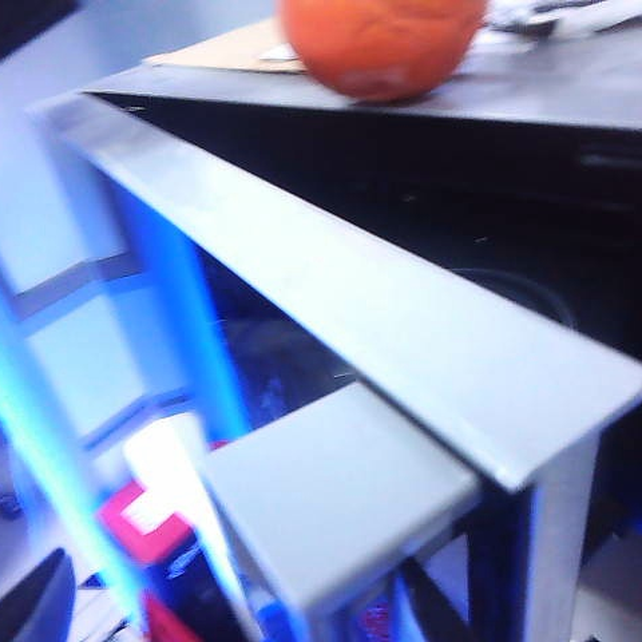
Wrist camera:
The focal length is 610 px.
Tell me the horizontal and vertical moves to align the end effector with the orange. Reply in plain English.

That's 1.4 inches to the right and 2.1 inches up.

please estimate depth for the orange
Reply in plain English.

That's 7.8 inches.

